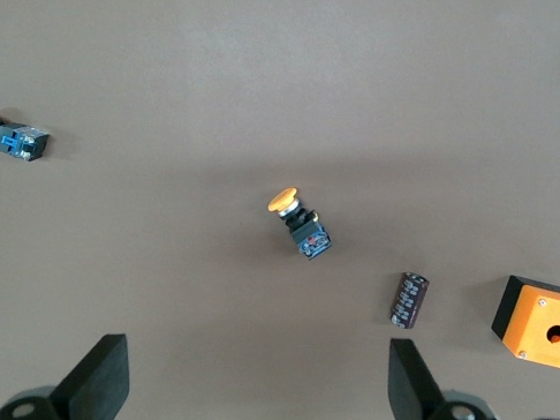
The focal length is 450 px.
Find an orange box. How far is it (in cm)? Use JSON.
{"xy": [544, 323], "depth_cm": 49.5}
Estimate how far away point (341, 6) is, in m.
0.489
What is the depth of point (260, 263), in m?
0.543
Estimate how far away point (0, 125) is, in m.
0.486
